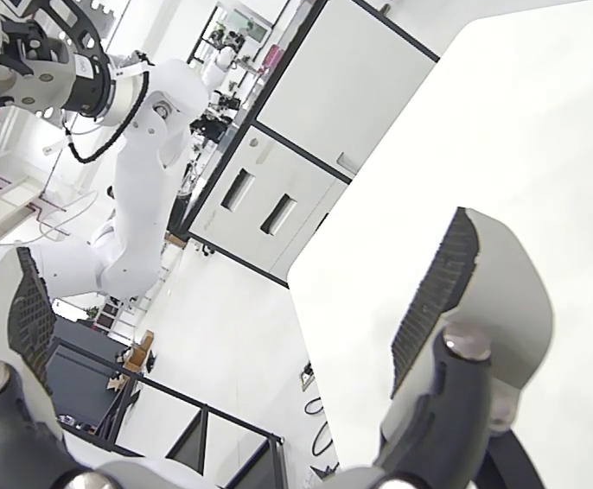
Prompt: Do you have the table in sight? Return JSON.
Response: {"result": true}

